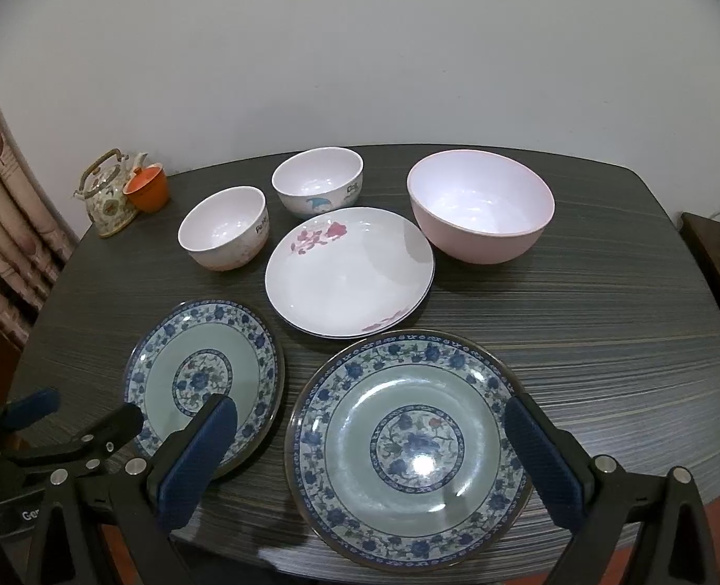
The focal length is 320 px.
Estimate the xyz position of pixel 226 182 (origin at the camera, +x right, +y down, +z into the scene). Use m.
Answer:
(-0.235, -0.194, 0.512)

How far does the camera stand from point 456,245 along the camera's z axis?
11.04 inches

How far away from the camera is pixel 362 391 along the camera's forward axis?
0.259m

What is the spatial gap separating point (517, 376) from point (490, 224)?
0.182 meters

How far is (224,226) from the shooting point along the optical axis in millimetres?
393

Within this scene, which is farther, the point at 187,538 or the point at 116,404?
the point at 116,404

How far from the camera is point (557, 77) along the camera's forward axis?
0.358 m

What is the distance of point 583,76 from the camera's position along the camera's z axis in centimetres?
33.9

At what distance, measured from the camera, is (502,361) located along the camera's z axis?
0.266 m

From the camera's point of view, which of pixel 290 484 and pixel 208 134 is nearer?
pixel 290 484

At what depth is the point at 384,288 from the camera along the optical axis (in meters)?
0.322

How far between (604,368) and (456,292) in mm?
175

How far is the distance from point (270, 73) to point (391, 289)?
410mm

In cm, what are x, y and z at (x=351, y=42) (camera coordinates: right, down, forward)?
(-1.7, -37.6, 37.7)

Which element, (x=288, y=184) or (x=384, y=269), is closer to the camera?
(x=384, y=269)

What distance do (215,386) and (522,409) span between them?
0.274m

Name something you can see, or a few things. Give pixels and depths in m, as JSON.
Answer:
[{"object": "big pink bowl", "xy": [480, 205], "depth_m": 0.355}]

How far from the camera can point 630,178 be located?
17.00 inches
